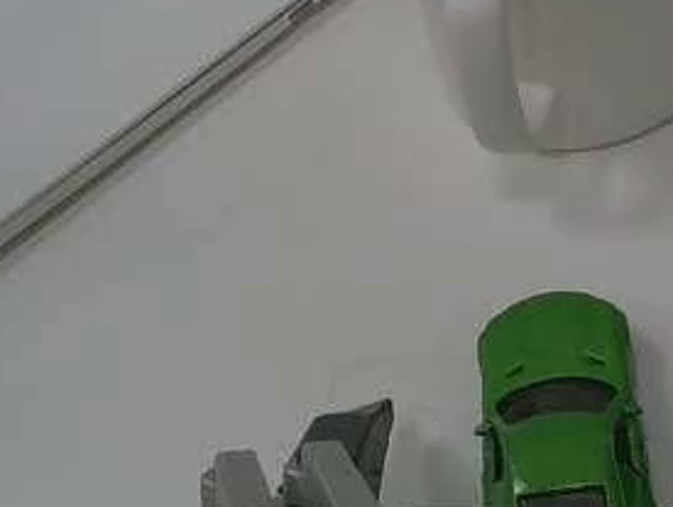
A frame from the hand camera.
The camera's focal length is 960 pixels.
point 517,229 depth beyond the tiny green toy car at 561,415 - 65 mm.
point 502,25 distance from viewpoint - 223 mm.
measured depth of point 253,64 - 360 mm.
